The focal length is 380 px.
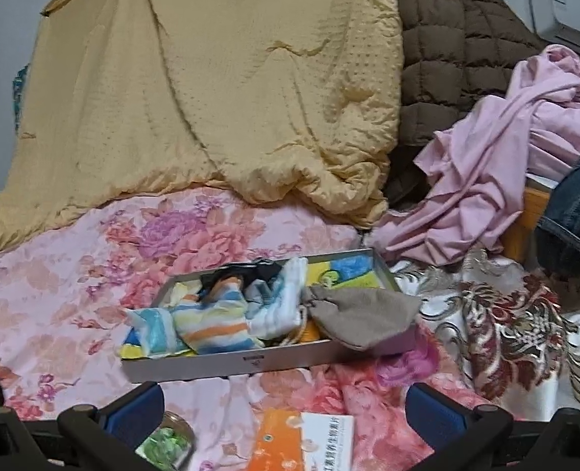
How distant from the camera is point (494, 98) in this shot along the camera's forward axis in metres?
0.569

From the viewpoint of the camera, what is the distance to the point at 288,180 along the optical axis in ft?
2.388

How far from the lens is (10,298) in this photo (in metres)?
0.501

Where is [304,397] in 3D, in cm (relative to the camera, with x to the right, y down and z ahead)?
(1.5, 15.7, 34.6)

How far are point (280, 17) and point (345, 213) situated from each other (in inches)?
25.42

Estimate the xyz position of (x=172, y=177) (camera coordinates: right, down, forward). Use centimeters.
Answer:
(-25.4, -13.1, 80.0)

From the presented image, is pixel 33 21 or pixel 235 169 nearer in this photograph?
pixel 235 169

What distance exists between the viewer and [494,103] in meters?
0.562

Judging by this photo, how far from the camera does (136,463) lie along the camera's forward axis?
0.059 meters

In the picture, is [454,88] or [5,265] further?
[454,88]

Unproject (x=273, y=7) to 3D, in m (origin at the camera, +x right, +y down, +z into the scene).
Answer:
(-0.046, -0.690, 0.986)

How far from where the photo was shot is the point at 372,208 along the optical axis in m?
0.792

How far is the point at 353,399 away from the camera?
31.8 cm

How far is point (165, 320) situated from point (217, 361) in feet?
0.311

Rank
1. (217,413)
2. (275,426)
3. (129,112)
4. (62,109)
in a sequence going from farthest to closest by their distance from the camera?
(62,109) > (129,112) > (217,413) > (275,426)

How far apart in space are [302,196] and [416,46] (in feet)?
1.347

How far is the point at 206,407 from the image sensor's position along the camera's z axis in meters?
0.355

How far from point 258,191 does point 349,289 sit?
1.195ft

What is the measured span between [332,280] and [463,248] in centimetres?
21.0

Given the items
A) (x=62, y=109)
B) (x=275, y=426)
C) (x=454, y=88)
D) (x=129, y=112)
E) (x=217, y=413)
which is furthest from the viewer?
(x=62, y=109)

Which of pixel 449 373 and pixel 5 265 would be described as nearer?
pixel 449 373

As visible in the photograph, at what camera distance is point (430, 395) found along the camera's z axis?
0.103m

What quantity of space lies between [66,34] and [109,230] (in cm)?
85.3
